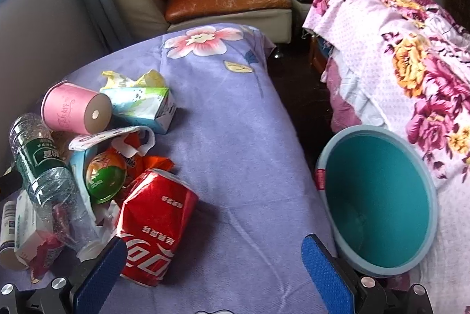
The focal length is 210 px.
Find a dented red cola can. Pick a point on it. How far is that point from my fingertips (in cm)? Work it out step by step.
Where the fingertips would meet: pixel (215, 237), depth ≈ 12.9 cm
Dented red cola can: pixel (156, 228), depth ≈ 16.6 cm
Ahead = object depth - fingertip depth = 16.6 - 12.9 = 3.7 cm
Right of the fingertips ≈ -4.7 cm
Down from the fingertips ≈ 0.5 cm
Straight-line distance = sqrt(ahead^2 + right^2 + down^2) = sqrt(3.7^2 + (-4.7)^2 + 0.5^2) = 6.0 cm
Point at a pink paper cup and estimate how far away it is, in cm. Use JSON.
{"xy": [75, 109], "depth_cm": 20.3}
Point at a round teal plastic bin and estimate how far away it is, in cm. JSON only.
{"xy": [380, 201], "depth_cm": 34.1}
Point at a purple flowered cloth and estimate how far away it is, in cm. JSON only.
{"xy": [238, 169], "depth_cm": 22.5}
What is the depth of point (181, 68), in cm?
32.8
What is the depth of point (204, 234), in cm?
20.0
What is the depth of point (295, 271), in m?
0.168
